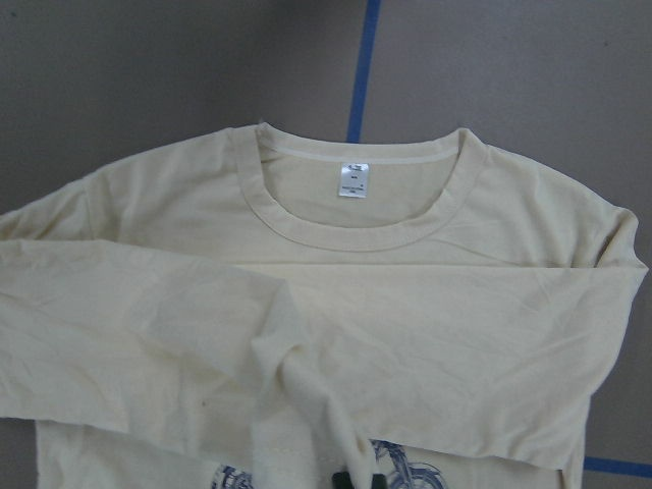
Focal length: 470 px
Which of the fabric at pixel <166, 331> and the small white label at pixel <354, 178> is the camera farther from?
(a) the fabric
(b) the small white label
(b) the small white label

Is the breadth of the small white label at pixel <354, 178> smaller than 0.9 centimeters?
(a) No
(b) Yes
(a) No

